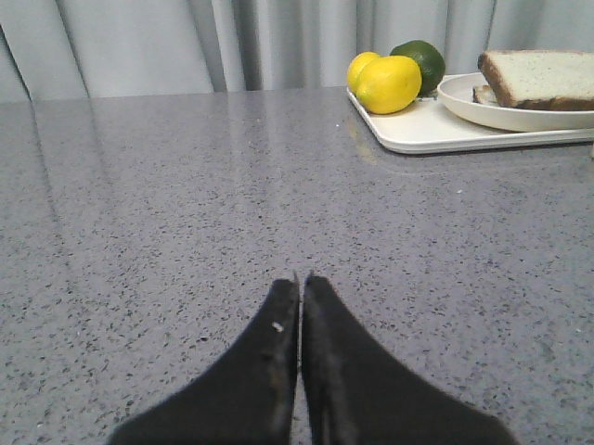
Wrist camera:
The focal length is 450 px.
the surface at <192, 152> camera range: 17.7 inches
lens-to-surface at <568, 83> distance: 16.8 inches
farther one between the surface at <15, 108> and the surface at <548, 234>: the surface at <15, 108>
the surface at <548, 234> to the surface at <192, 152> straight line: 12.4 inches
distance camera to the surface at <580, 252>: 10.1 inches
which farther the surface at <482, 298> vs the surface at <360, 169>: the surface at <360, 169>
